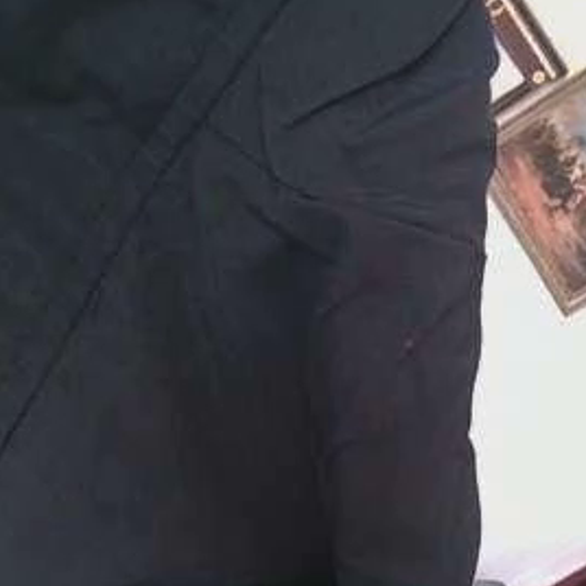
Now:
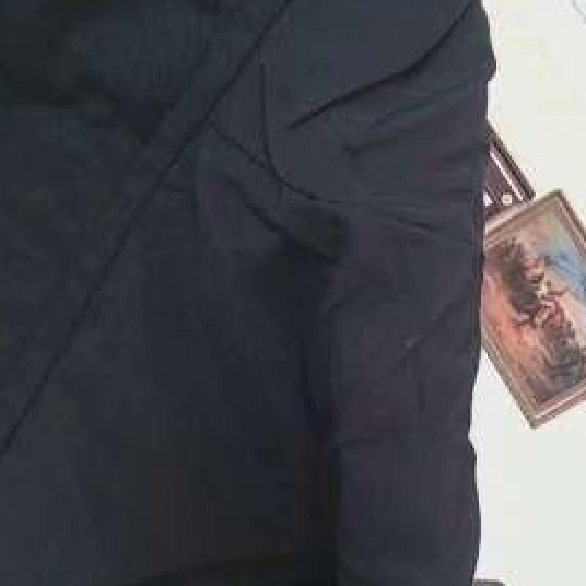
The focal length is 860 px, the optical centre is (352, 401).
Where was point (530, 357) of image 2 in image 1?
[563, 244]
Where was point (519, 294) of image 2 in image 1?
[551, 178]
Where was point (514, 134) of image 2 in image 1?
[546, 7]
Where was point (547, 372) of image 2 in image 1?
[580, 259]
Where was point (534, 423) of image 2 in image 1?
[567, 311]
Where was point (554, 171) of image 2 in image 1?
out of view
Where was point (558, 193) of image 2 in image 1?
out of view
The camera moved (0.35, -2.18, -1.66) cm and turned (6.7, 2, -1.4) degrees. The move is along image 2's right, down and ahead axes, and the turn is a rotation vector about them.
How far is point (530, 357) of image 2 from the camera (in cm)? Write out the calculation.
Same point in image 1: (563, 244)
Lens distortion: small
With the camera's turn undone = (563, 244) rotated by (-6.7, -2, 1.4) degrees = (531, 352)
Disparity in y = 352 - 357 = -5 px, too small to triangulate
Depth ≈ 364.6 cm
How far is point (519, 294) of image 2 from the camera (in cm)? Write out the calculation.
Same point in image 1: (551, 178)
Lens distortion: small
With the camera's turn undone = (551, 178) rotated by (-6.7, -2, 1.4) degrees = (519, 288)
Disparity in y = 288 - 294 = -6 px, too small to triangulate
Depth ≈ 363.6 cm
